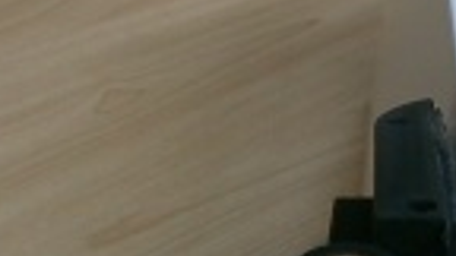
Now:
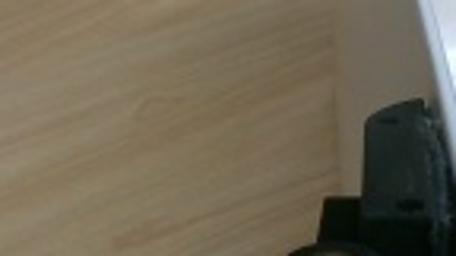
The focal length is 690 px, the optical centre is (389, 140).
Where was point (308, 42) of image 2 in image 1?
[267, 33]
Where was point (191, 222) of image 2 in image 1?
[168, 217]
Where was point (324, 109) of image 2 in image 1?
[290, 99]
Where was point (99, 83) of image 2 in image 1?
[53, 76]
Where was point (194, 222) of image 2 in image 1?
[172, 216]
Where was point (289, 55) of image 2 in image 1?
[249, 46]
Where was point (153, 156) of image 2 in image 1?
[120, 150]
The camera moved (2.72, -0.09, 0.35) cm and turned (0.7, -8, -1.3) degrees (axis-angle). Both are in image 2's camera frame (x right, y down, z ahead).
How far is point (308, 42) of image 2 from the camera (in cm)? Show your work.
Match in image 1: (267, 33)
Lens distortion: small
Without the rotation = (267, 33) rotated by (-0.7, 8, 1.3) degrees = (367, 41)
Parallax in x = 367 - 308 = 59 px
Pixels from centre = 367 - 389 = -22 px
Depth = (focal length * move right - pixels from centre * move ahead) / parallax = (690 * 2.72 - (-22) * 0.35) / 59 = (1876.8 - (-7.7)) / 59 = 1884.5 / 59 = 31.9 cm
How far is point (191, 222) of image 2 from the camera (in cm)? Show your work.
Match in image 1: (168, 217)
Lens distortion: small
Without the rotation = (168, 217) rotated by (-0.7, 8, 1.3) degrees = (268, 219)
Parallax in x = 268 - 191 = 77 px
Pixels from centre = 268 - 389 = -121 px
Depth = (focal length * move right - pixels from centre * move ahead) / parallax = (690 * 2.72 - (-121) * 0.35) / 77 = (1876.8 - (-42.35)) / 77 = 1919.15 / 77 = 24.9 cm
